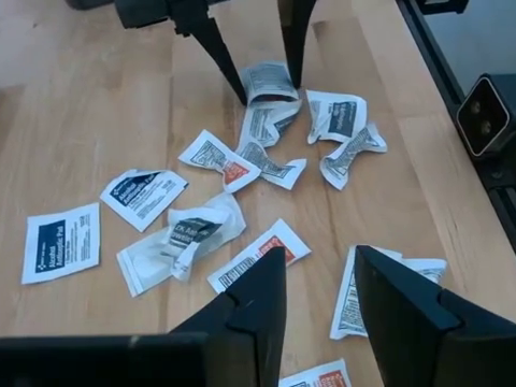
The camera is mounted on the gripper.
**Question:** Is the white packet at pixel 61,241 left or right of the gripper, and by how much in millimeters?
**Answer:** 168 left

**Question:** Still short of the white packet at pixel 61,241 after the jaws advance 200 mm straight ahead? (yes/no)
**Answer:** No.

